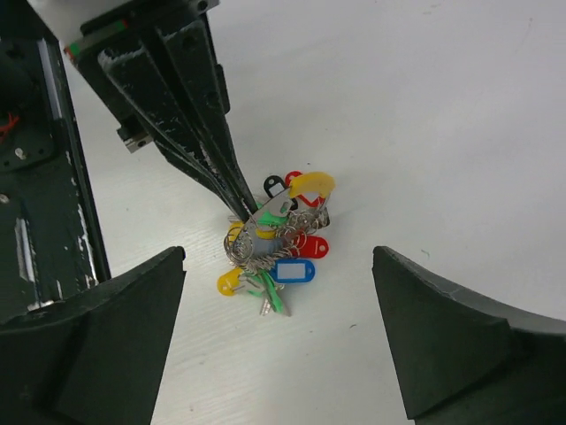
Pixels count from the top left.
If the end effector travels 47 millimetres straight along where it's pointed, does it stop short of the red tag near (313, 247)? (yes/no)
yes
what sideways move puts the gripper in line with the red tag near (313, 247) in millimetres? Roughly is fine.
32 right
